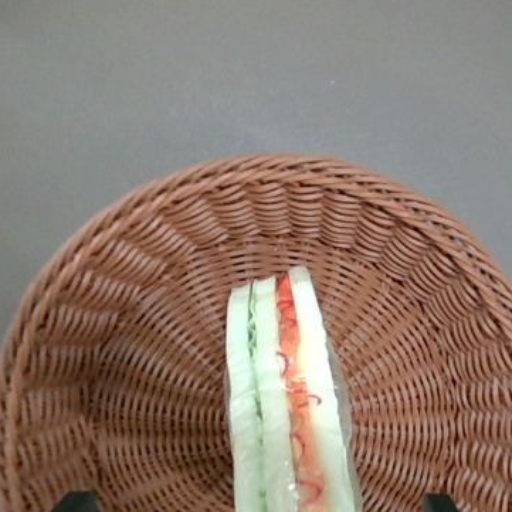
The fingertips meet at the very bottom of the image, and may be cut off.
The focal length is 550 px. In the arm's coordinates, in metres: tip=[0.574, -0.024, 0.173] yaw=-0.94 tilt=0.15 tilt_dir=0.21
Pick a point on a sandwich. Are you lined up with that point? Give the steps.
Sandwich: pixel (288, 420)
Spot straight below the gripper: (264, 447)
Gap right in the picture ≈ 0.011 m
Gap up in the picture ≈ 0.010 m
Picture right, in the arm's axes = (cos(yaw), sin(yaw)) = (cos(-0.94), sin(-0.94)) = (0.590, -0.808)
Picture up, in the arm's axes = (-sin(yaw), cos(yaw)) = (0.808, 0.590)
Move = gap right · picture right + gap up · picture up = 0.011 · (0.590, -0.808) + 0.010 · (0.808, 0.590) = (0.015, -0.003) m
New position = tip + move = (0.574, -0.024) + (0.015, -0.003) = (0.589, -0.027) m
Distance to move = √(0.015² + (-0.003)²) = 0.015 m
Lined up (within 0.02 m)? 0.015 < 0.02, so yes
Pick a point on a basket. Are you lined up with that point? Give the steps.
Basket: pixel (104, 348)
Spot straight below the gripper: (264, 447)
Gap right in the picture ≈ -0.094 m
Gap up in the picture ≈ 0.036 m
Picture right, in the arm's axes = (cos(yaw), sin(yaw)) = (cos(-0.94), sin(-0.94)) = (0.590, -0.808)
Picture up, in the arm's axes = (-sin(yaw), cos(yaw)) = (0.808, 0.590)
Move = gap right · picture right + gap up · picture up = -0.094 · (0.590, -0.808) + 0.036 · (0.808, 0.590) = (-0.026, 0.097) m
New position = tip + move = (0.574, -0.024) + (-0.026, 0.097) = (0.548, 0.073) m
Distance to move = √((-0.026)² + 0.097²) = 0.100 m
Lined up (within 0.02 m)? 0.100 ≥ 0.02, so no
